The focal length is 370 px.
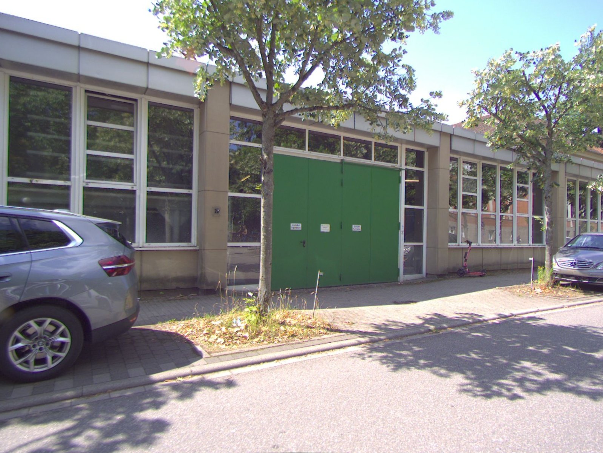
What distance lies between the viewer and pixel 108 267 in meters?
4.05

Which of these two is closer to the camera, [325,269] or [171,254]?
[171,254]

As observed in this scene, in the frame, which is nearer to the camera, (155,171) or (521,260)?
(155,171)

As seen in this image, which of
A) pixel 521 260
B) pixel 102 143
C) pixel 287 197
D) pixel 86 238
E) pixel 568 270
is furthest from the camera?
pixel 521 260

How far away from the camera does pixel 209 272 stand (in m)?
8.11

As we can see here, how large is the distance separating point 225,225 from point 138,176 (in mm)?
2063

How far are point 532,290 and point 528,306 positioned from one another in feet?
7.72

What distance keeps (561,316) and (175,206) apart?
8099 mm

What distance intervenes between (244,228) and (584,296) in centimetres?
1093

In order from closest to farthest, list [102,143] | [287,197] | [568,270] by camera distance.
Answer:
1. [102,143]
2. [287,197]
3. [568,270]

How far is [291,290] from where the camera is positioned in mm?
9310

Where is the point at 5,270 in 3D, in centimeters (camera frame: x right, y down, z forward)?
(-277, 39, 344)

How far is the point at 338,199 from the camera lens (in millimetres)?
10593

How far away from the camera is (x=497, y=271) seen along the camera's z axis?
1366 cm

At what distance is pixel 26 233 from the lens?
3.78 m

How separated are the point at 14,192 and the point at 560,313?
1059 centimetres

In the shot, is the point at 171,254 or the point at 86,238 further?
the point at 171,254

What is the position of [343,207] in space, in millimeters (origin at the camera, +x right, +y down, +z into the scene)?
(1189, -525, 10661)

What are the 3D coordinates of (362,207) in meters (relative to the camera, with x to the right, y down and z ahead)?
(1.81, -0.55, 11.06)

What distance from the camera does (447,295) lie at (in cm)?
886

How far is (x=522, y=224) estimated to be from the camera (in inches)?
617

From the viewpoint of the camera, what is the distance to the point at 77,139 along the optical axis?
7.23m

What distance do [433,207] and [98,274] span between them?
10.4m
